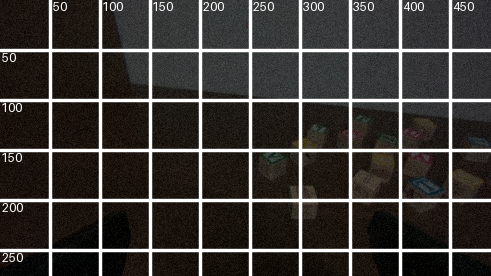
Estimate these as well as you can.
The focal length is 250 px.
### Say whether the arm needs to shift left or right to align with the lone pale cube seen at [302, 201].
Right

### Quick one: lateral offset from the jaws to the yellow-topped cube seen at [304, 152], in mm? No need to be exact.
86 mm right

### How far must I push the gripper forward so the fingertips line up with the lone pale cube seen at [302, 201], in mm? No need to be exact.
158 mm

